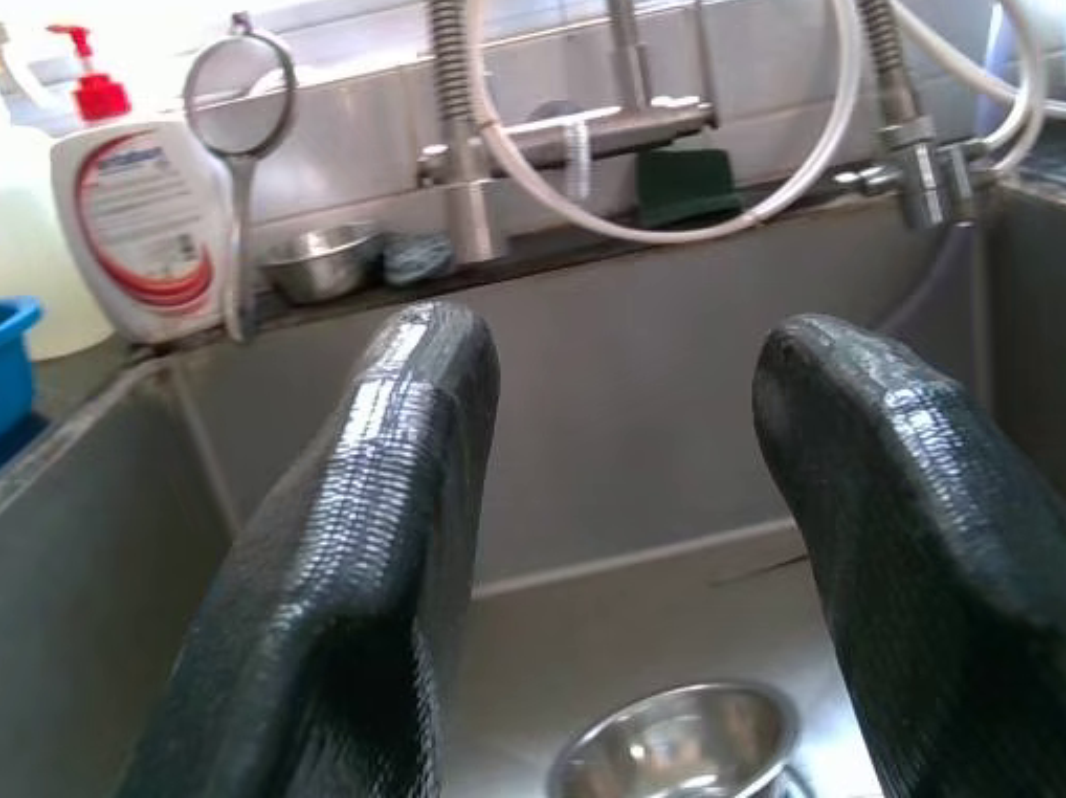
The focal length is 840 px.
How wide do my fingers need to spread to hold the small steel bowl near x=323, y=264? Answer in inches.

approximately 2.8 inches

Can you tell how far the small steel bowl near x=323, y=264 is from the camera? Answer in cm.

approximately 49.8 centimeters

